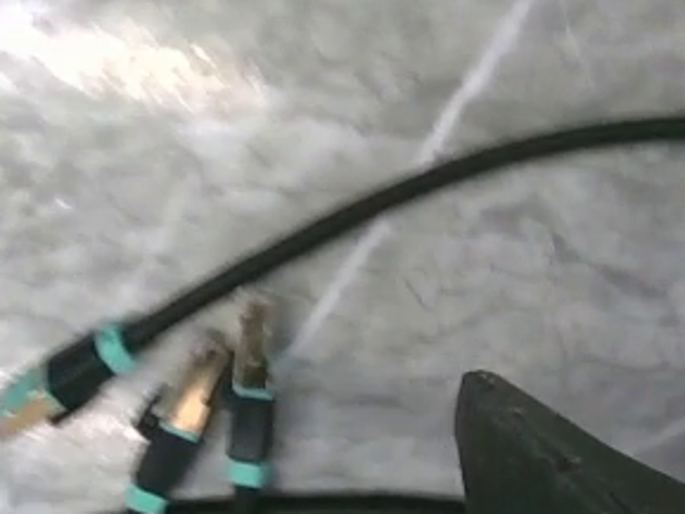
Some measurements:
Prompt: How do the spot at (510, 410) and the spot at (394, 1) compare, which is closer to the camera?
Response: the spot at (510, 410)

Prompt: What depth would a depth sensor at the camera report for the spot at (72, 427)? Give it in centimeters. Roughly is fine.
Response: That's 23 centimeters.

Prompt: Based on this photo, what's the distance between the spot at (679, 181) and the spot at (46, 275)? Give it in centimeters. Roughly is fine.
Response: They're about 15 centimeters apart.

